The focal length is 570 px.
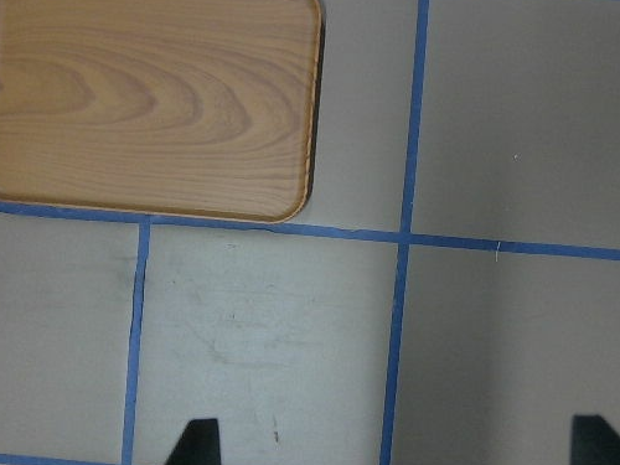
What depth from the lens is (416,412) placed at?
0.53m

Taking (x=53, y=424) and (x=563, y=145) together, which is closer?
(x=563, y=145)

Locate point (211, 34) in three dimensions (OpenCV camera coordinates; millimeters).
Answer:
(-90, -183, 532)

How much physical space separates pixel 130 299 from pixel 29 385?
126 mm

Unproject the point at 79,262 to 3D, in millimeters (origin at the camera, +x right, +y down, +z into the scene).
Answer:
(-214, 28, 551)

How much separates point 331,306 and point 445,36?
27.1 centimetres

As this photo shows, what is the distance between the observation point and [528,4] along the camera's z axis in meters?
0.51

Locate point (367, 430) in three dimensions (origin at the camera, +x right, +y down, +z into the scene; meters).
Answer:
(0.054, 0.185, 0.537)

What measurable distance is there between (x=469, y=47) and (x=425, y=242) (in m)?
0.18

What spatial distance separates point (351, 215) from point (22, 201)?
30.6 centimetres

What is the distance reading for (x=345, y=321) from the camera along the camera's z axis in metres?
0.54

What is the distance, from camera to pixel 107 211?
547 millimetres

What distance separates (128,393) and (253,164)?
245mm

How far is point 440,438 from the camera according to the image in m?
0.53

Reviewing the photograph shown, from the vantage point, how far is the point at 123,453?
55.6 cm

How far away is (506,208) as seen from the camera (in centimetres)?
51.9

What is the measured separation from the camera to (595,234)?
0.51 m

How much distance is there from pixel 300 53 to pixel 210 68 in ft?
0.28

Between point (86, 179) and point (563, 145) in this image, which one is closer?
point (563, 145)

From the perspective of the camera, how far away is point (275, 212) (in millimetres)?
534
